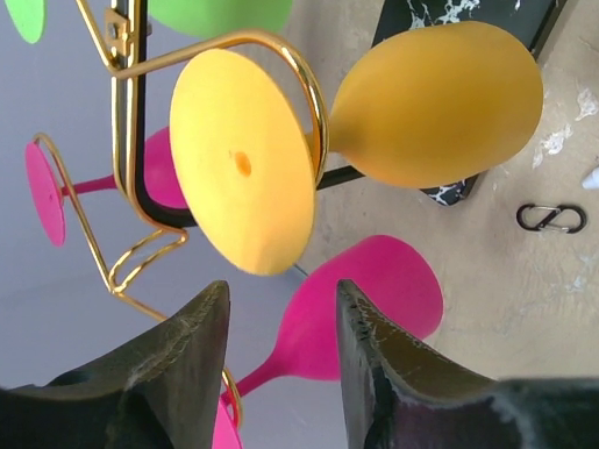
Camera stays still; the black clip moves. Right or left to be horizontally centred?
Left
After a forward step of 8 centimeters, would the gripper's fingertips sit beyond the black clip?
No
